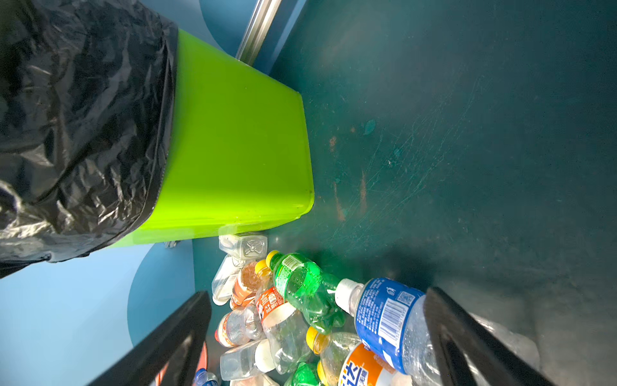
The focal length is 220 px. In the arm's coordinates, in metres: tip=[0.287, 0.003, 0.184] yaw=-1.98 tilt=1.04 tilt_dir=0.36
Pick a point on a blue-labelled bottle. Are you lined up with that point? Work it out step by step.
Blue-labelled bottle: pixel (384, 317)
Where the gripper would land if lowered straight down: (449, 258)
Offset right in the image ≈ -0.038 m
Offset up in the image ≈ -0.046 m
Image right, in the arm's axes = (cos(yaw), sin(yaw)) = (cos(-1.98), sin(-1.98)) = (-0.398, -0.917)
Image up, in the arm's axes = (-sin(yaw), cos(yaw)) = (0.917, -0.398)
Move = offset right * image right + offset up * image up = -0.038 * (-0.398, -0.917) + (-0.046) * (0.917, -0.398) = (-0.027, 0.053) m
Target = tip + move = (0.287, 0.003) + (-0.027, 0.053) = (0.260, 0.056) m
Length of the move = sqrt((-0.027)^2 + 0.053^2) = 0.059 m
Lined up (within 0.02 m)? 0.059 >= 0.02, so no
